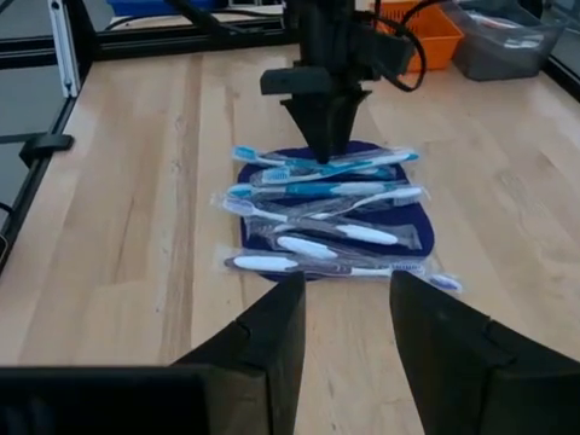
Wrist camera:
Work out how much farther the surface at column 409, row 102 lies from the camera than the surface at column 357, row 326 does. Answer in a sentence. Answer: Depth-wise, the surface at column 409, row 102 exceeds the surface at column 357, row 326 by 22.6 cm.
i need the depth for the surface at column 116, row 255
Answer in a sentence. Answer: The surface at column 116, row 255 sits 39.2 cm from the camera.
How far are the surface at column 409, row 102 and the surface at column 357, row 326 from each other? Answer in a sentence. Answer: As the crow flies, the surface at column 409, row 102 to the surface at column 357, row 326 is 36.2 cm.
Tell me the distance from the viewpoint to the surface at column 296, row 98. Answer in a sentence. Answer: The distance between the lens and the surface at column 296, row 98 is 38.1 cm.
